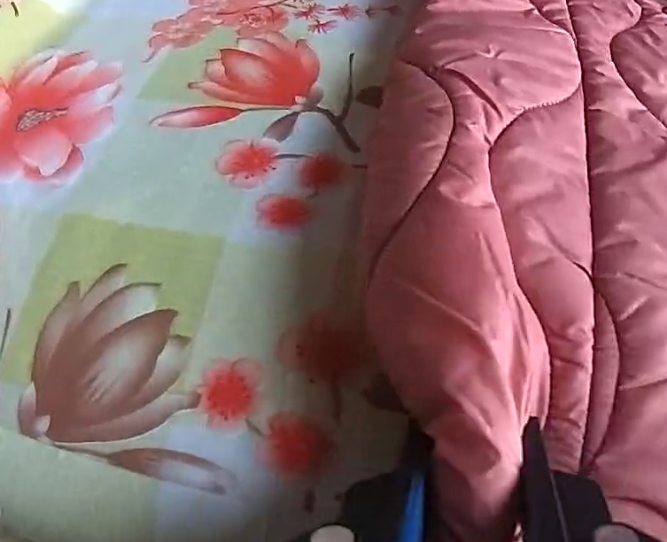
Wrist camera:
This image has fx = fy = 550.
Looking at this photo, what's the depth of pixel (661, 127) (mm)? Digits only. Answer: 167
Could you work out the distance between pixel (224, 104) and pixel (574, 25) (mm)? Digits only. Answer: 147
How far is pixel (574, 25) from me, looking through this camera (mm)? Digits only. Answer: 203
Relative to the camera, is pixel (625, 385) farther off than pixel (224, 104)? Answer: No
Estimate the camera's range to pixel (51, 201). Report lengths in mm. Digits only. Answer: 156
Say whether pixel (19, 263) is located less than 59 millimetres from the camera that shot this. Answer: No
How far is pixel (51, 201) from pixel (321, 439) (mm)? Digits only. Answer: 112
